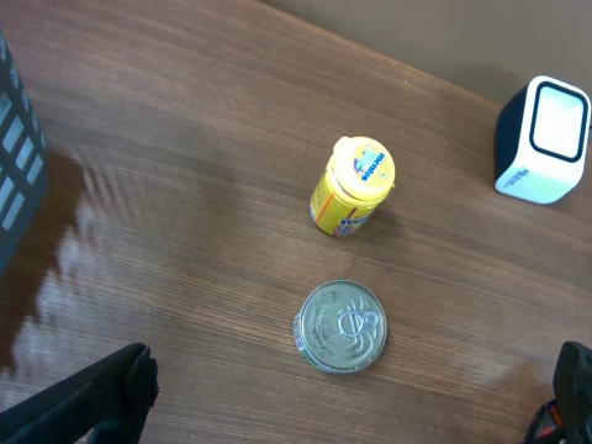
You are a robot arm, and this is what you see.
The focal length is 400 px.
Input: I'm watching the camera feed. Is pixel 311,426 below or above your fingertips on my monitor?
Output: below
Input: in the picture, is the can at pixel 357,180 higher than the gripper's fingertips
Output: yes
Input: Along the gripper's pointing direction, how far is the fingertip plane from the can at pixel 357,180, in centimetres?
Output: 22.3 centimeters
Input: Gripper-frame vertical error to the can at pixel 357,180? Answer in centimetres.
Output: 3.5 centimeters down
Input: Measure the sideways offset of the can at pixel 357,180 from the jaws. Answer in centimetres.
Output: 0.1 centimeters right
